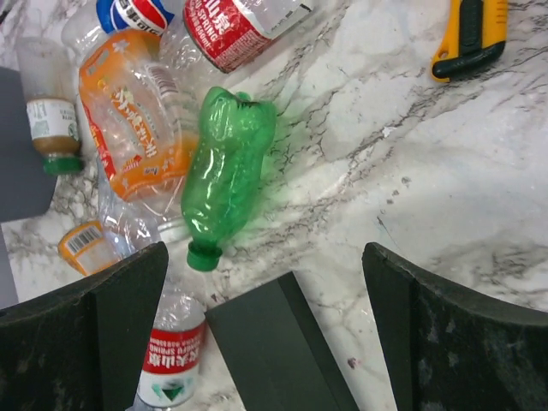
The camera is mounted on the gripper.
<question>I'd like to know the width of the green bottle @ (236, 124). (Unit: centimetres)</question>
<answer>5.8 centimetres</answer>
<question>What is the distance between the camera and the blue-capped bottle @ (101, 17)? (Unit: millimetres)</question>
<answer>312 millimetres</answer>
